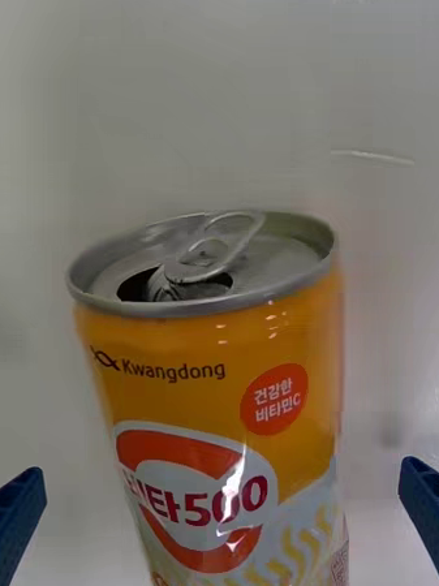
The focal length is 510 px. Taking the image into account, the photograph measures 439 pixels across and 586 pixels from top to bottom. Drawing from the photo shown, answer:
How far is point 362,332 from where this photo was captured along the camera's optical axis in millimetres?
131

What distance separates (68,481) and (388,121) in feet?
0.49

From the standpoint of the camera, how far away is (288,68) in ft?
0.36

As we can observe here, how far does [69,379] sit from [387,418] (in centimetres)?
9.5

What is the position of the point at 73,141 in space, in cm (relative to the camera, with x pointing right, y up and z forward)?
(-3.5, 3.6, 12.5)

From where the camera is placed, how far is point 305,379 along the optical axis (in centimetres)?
8.8

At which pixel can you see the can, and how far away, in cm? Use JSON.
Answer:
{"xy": [232, 472], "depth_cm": 8.8}

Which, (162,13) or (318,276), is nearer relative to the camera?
(318,276)

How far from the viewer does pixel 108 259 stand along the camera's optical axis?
0.11 meters

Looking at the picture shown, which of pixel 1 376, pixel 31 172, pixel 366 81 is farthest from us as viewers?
pixel 1 376

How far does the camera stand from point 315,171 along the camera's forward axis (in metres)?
0.12

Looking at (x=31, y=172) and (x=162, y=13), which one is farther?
(x=31, y=172)

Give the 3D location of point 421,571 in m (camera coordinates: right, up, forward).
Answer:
(0.067, -0.093, 0.162)

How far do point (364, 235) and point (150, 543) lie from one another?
85 mm

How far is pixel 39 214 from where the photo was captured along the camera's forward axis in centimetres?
13.5

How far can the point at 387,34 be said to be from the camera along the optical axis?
0.10 meters

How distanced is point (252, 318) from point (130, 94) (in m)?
0.07

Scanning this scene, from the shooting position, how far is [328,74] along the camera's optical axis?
0.357 ft
